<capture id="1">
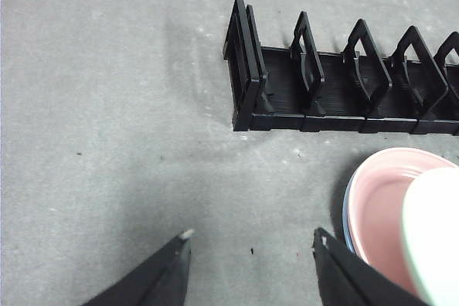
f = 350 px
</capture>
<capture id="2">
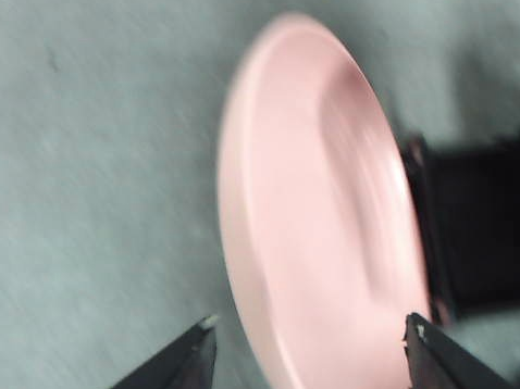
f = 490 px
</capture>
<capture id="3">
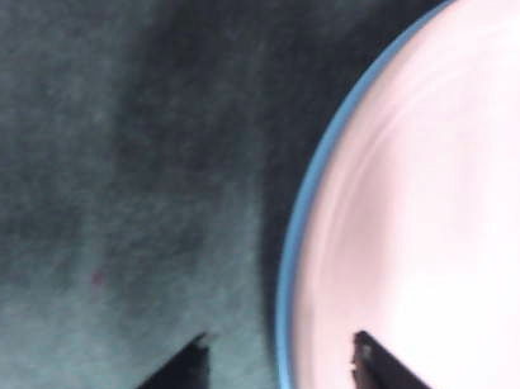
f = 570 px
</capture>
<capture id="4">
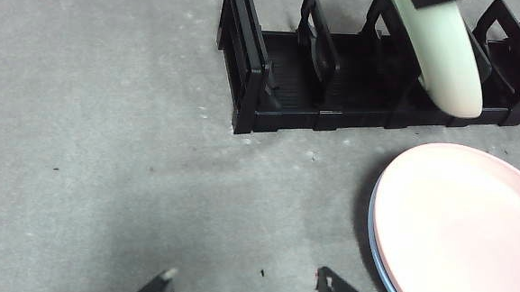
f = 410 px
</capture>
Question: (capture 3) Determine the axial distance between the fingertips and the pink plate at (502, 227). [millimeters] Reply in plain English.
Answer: About 69mm.

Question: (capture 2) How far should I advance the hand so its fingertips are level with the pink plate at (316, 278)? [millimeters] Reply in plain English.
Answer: 115mm along the approach axis.

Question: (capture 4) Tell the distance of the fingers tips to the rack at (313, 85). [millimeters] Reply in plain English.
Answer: 315mm away.

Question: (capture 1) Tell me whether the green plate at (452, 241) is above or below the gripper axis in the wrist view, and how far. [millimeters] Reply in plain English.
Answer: The green plate at (452, 241) is 107mm down.

